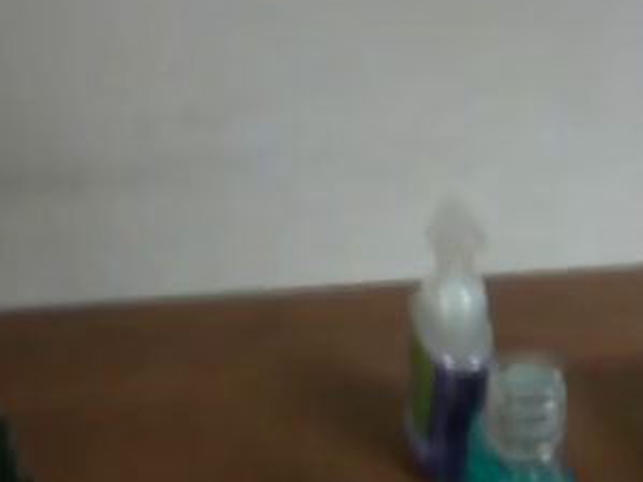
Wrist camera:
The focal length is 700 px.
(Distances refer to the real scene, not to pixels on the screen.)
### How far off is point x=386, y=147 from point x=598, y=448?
Approximately 0.304 m

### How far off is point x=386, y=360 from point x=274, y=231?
Approximately 0.164 m

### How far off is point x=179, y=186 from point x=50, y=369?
Approximately 0.185 m

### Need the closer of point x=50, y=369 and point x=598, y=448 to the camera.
Point x=598, y=448

